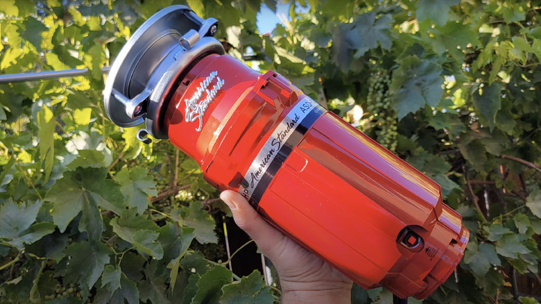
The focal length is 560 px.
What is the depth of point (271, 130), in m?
0.480
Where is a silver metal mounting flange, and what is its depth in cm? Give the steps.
Pixel: (156, 66)
Edges: (114, 122), (195, 14)
Size in pixels = √((195 - 114)² + (122 - 14)²) = 135 px
Real size ≈ 12.1 cm
Distance from the camera = focal length × real size / size in pixels = 560 × 12.1 / 135 = 50.2 cm
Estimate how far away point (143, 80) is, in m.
0.508
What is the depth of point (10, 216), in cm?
54.3
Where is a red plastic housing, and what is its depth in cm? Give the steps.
Pixel: (316, 178)
Edges: (181, 84), (451, 271)
Size in pixels = √((451 - 181)² + (271 - 84)²) = 328 px
Real size ≈ 28.5 cm
Distance from the camera = focal length × real size / size in pixels = 560 × 28.5 / 328 = 48.7 cm
